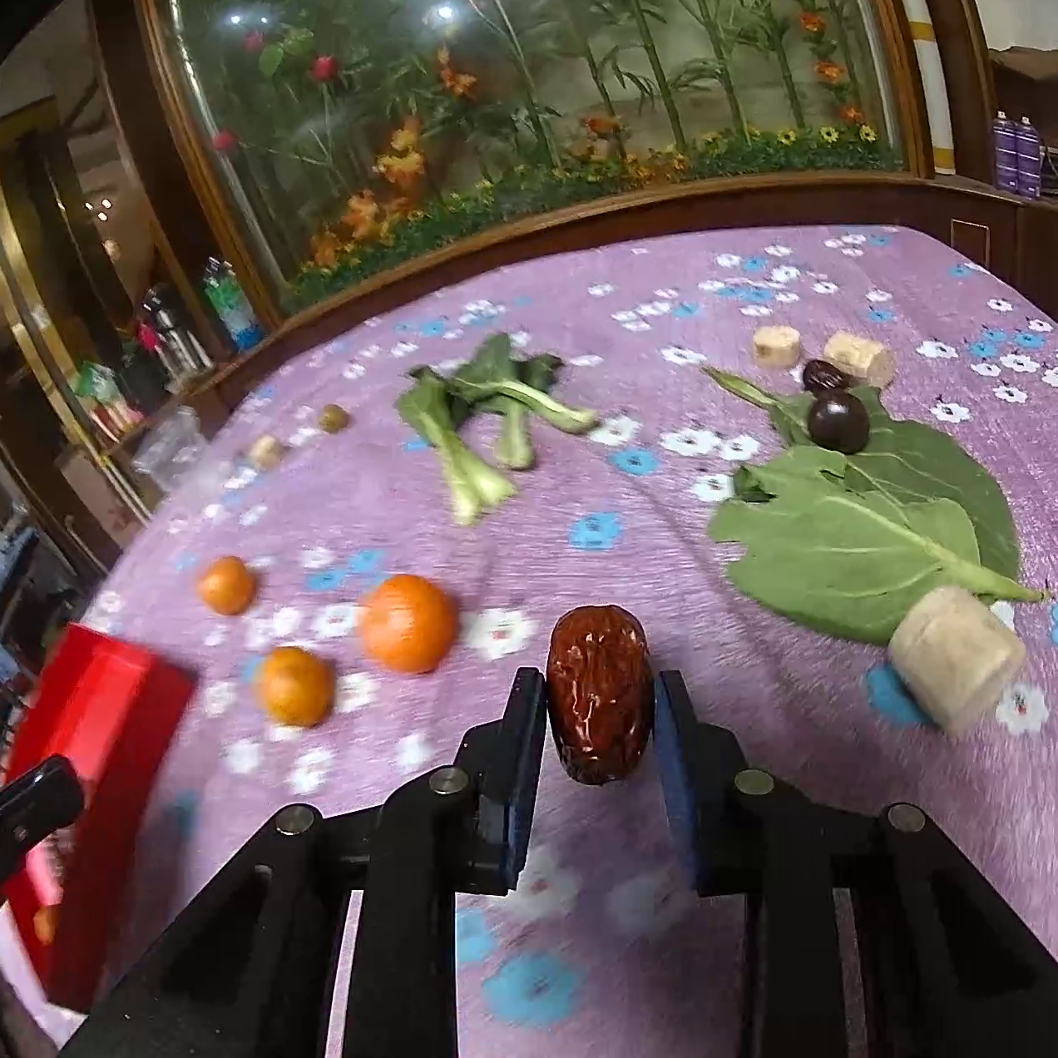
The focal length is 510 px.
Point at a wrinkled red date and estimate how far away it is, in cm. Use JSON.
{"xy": [598, 691], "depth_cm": 11.1}
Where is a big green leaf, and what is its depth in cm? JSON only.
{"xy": [866, 525], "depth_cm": 15.5}
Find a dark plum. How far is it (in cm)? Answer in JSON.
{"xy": [838, 419], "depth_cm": 19.0}
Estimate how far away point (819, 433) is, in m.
0.196
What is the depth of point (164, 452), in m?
0.322
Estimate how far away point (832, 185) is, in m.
0.840
